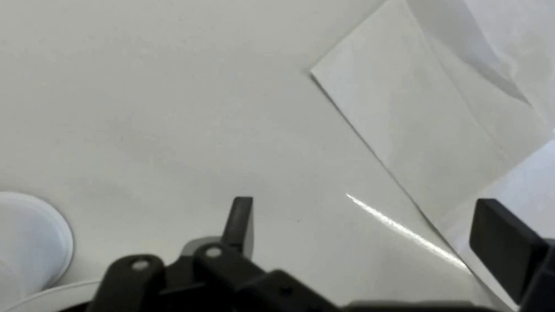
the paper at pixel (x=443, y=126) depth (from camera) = 218 millimetres
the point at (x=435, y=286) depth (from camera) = 239 millimetres
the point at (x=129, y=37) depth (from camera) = 177 millimetres
